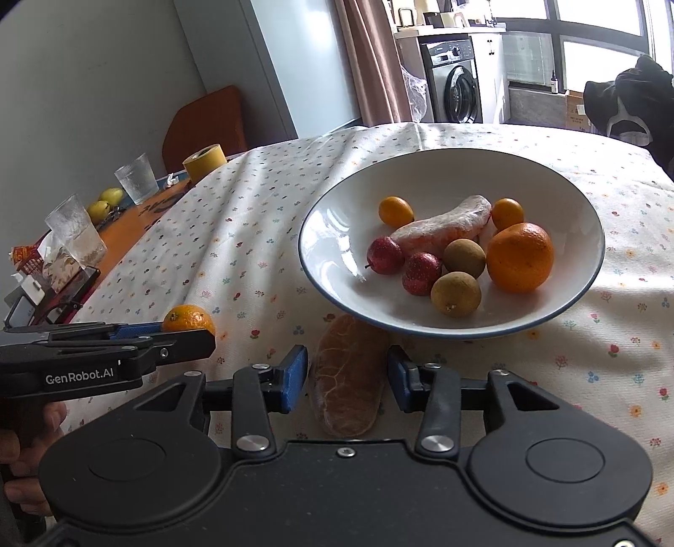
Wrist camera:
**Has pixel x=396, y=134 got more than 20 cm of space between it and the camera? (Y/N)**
Y

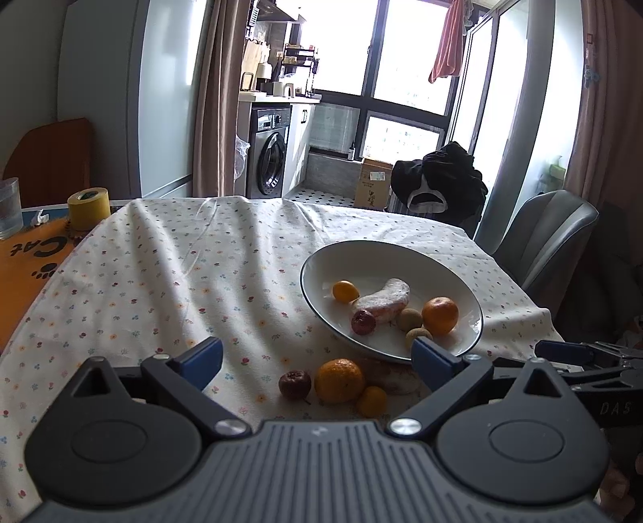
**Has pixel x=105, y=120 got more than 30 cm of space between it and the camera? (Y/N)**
Y

